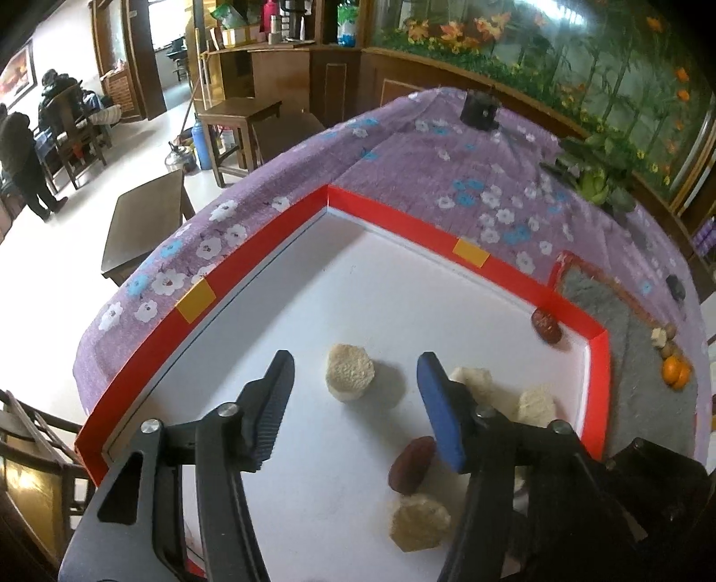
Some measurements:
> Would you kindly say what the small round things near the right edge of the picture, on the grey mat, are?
Small orange fruits
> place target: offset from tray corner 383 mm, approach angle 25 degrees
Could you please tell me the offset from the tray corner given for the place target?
383 mm
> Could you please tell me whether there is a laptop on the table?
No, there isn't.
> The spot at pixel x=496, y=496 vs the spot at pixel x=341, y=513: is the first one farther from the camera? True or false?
false
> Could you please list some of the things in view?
Gripper, red-edged white tray, pale chunks, dark red dried fruits, flowered cloth, stools, chairs, people
